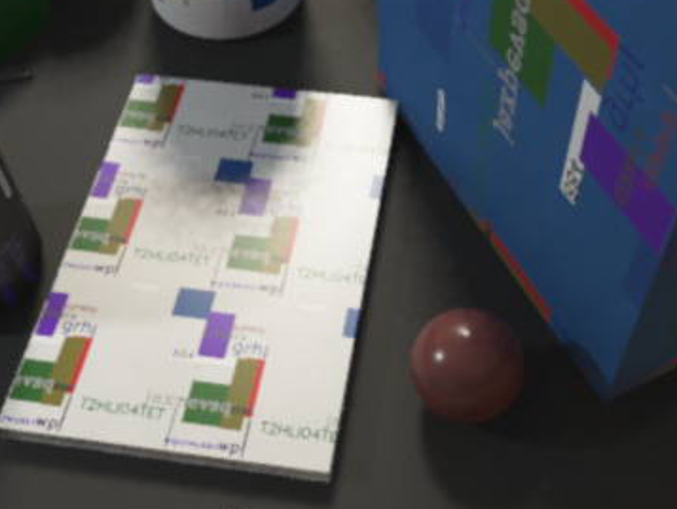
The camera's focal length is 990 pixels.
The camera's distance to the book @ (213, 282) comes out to 446 mm.
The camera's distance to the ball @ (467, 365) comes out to 380 mm.
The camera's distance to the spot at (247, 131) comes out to 496 mm.
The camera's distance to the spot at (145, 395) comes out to 416 mm.
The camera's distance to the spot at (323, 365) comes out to 420 mm.
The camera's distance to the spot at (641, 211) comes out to 325 mm.
